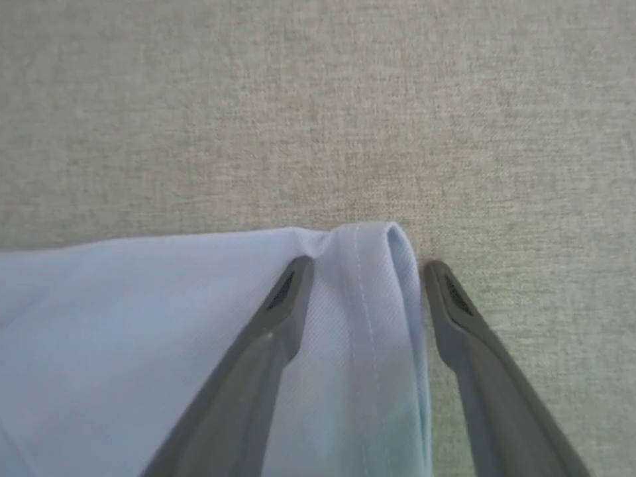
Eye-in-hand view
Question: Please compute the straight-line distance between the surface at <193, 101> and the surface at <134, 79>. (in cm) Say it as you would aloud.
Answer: Two centimetres

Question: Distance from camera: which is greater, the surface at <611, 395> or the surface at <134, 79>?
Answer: The surface at <134, 79>

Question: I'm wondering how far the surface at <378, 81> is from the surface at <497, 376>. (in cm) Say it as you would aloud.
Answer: Nine centimetres

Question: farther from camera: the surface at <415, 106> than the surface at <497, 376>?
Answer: Yes

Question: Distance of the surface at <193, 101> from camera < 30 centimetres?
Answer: Yes

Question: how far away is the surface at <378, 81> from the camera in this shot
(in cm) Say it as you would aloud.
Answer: Ten centimetres

